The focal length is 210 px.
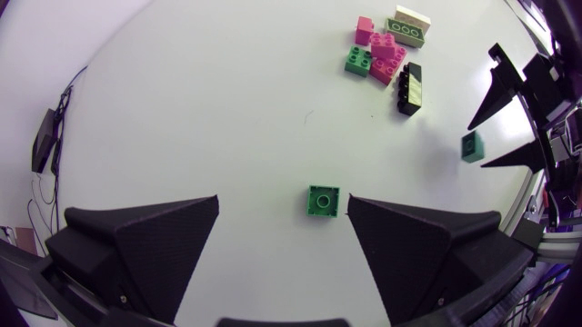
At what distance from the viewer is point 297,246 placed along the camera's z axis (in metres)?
0.21

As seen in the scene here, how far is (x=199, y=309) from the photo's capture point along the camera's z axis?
204mm

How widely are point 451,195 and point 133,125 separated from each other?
49.1 cm

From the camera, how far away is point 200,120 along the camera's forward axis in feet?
0.87

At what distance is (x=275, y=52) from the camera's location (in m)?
0.27

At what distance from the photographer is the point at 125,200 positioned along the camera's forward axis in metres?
0.26

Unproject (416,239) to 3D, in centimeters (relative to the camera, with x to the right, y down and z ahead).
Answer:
(4.2, 2.8, 4.9)

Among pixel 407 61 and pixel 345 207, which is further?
pixel 407 61

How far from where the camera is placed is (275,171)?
235mm

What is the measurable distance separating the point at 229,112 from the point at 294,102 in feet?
0.28

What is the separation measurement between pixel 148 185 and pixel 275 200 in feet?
0.62

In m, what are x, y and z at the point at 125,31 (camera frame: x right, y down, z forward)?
(-0.435, -0.324, 0.381)

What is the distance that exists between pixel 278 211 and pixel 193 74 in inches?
9.30

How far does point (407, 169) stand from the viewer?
21.3cm

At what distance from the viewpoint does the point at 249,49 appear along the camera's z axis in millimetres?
282

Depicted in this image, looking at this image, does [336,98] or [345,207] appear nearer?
[345,207]

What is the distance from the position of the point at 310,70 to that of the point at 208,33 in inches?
7.81

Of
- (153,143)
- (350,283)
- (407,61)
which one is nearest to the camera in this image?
(350,283)

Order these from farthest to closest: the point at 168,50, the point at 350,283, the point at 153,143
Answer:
the point at 168,50 > the point at 153,143 > the point at 350,283

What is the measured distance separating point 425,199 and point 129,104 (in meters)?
0.48

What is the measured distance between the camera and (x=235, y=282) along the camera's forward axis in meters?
0.21

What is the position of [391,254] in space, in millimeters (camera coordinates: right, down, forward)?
(41, 40, 61)

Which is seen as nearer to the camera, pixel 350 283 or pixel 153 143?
pixel 350 283
